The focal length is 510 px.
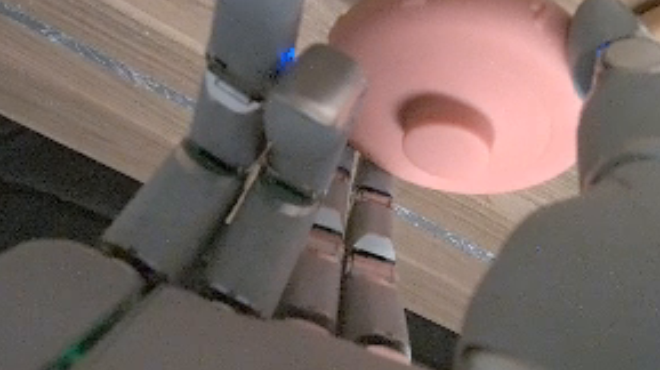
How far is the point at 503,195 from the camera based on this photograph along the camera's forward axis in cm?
33.1

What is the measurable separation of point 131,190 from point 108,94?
199 millimetres

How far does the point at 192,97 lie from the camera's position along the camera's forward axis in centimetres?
37.4

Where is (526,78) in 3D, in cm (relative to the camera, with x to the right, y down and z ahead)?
(4.7, -2.3, 12.1)

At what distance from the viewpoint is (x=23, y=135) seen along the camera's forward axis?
0.585 m

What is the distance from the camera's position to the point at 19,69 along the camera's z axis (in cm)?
44.6

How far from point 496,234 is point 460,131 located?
0.272 meters

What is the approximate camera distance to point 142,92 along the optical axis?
399mm

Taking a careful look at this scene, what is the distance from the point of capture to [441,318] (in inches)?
24.93

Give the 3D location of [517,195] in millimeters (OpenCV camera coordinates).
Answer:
(122, 6, 324)

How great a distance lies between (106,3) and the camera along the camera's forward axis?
1.027 feet

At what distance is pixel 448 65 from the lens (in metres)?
0.126

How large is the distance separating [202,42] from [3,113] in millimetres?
372

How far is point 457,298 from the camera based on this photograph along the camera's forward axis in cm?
54.7

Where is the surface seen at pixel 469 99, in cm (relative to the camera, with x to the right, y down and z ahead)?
(3.6, -2.0, 13.0)
